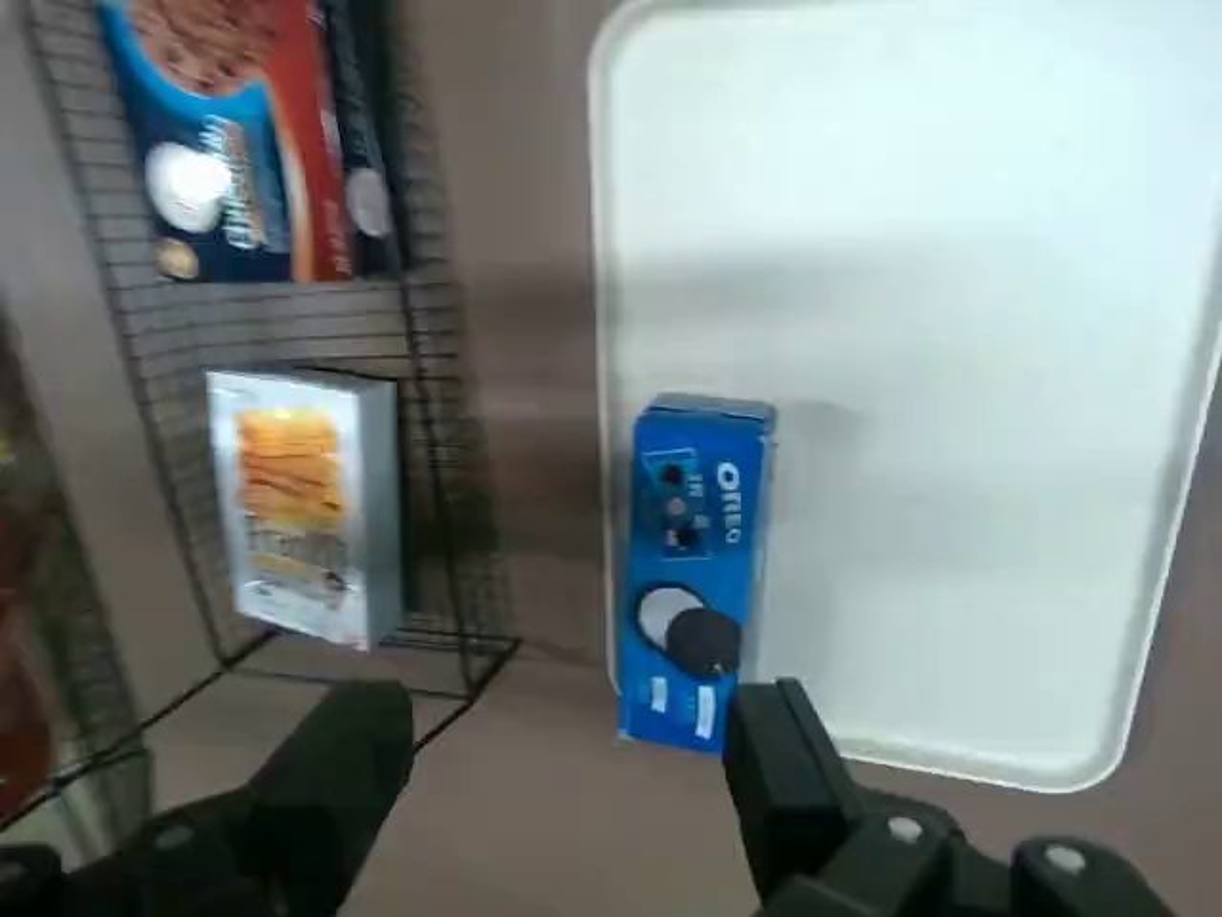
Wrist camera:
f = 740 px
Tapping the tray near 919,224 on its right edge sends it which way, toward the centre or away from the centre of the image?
toward the centre
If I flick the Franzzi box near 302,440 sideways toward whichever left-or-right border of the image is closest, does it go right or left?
left
